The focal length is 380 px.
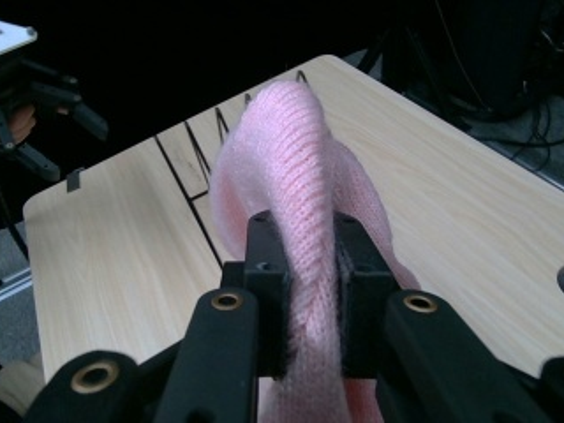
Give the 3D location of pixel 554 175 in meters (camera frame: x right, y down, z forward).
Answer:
(0.943, -0.126, 1.372)

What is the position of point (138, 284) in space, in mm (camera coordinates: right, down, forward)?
(-176, 89, 459)

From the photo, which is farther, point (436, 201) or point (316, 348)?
point (436, 201)

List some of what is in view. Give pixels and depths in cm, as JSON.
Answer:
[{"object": "pink knit", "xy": [304, 291], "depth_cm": 8.3}]

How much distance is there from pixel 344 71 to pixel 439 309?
2.196 ft

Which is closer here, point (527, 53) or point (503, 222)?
point (503, 222)

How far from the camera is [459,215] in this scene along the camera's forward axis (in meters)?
0.455

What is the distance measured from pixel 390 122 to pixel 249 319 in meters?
0.557

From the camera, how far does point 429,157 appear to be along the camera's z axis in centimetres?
52.0

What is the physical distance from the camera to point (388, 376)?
0.076 metres

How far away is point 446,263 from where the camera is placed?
41.8 centimetres

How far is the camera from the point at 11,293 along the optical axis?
130.3 cm

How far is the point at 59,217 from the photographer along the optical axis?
1.825 feet

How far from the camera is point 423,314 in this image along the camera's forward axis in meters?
0.069

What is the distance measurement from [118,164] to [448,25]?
4.308 ft

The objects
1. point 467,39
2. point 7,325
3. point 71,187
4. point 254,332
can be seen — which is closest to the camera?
point 254,332

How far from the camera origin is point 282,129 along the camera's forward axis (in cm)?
9.6
